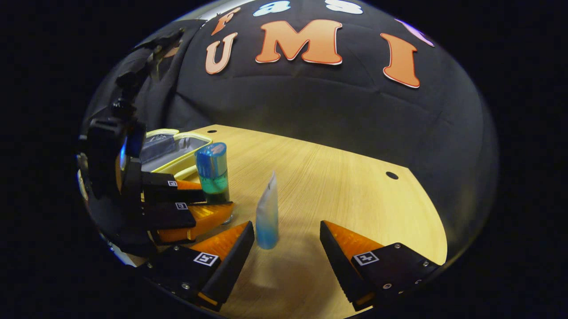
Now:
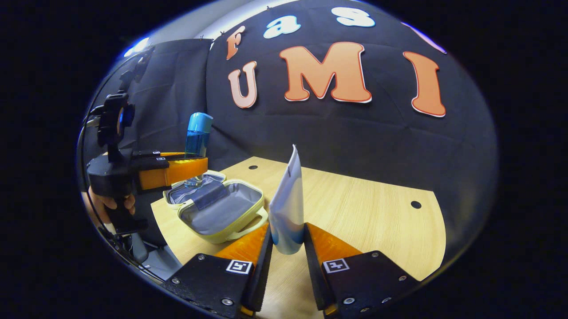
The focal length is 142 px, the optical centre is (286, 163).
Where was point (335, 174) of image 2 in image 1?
[298, 140]
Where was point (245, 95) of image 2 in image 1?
[217, 61]
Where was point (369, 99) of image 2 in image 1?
[339, 62]
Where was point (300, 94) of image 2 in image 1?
[271, 56]
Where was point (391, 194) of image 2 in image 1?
[362, 162]
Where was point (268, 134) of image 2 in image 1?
[232, 98]
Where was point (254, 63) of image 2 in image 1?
[235, 33]
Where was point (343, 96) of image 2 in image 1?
[313, 58]
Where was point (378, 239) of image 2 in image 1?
[354, 202]
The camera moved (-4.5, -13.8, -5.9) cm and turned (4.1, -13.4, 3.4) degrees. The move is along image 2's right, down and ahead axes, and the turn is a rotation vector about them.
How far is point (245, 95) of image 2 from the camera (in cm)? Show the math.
Same point in image 1: (217, 61)
Lens distortion: too large to triangulate
Estimated depth ~ 70.4 cm
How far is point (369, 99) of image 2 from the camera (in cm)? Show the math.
Same point in image 1: (339, 62)
Lens distortion: too large to triangulate
Estimated depth ~ 39.7 cm
